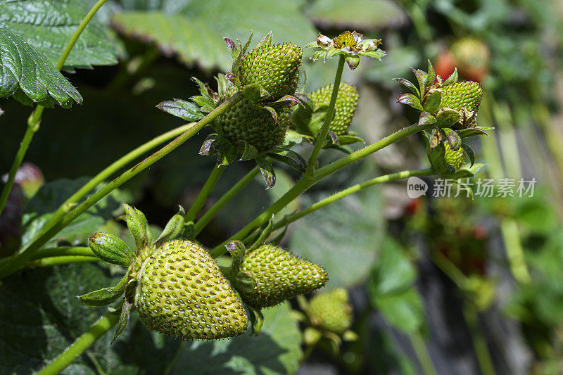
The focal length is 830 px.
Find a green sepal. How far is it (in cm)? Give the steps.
Pixel: (104, 295)
Edge pixels: (82, 302), (127, 285)
Apparent span = √((127 − 82)² + (302 − 285)²) = 48 px
Actual span ≈ 1.1 cm
Distance from the camera = focal length × actual span ÷ apparent span = 830 × 1.1 ÷ 48 = 19.0 cm
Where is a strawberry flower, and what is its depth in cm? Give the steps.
Pixel: (345, 48)
Edge pixels: (305, 47), (384, 51)
Apparent span = √((384 − 305)² + (51 − 47)²) = 79 px
Actual span ≈ 1.8 cm
Distance from the camera = focal length × actual span ÷ apparent span = 830 × 1.8 ÷ 79 = 18.9 cm
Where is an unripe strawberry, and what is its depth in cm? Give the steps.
Pixel: (186, 294)
Edge pixels: (141, 263), (243, 332)
Apparent span = √((243 − 141)² + (332 − 263)²) = 123 px
Actual span ≈ 2.8 cm
Distance from the camera = focal length × actual span ÷ apparent span = 830 × 2.8 ÷ 123 = 18.9 cm
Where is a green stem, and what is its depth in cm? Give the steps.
Pixel: (314, 179)
Edge pixels: (211, 251), (431, 124)
Apparent span = √((431 − 211)² + (251 − 124)²) = 254 px
Actual span ≈ 6.2 cm
Distance from the camera = focal length × actual span ÷ apparent span = 830 × 6.2 ÷ 254 = 20.3 cm
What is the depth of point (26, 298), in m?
0.236
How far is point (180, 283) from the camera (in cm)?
19.0
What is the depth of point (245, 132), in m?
0.201
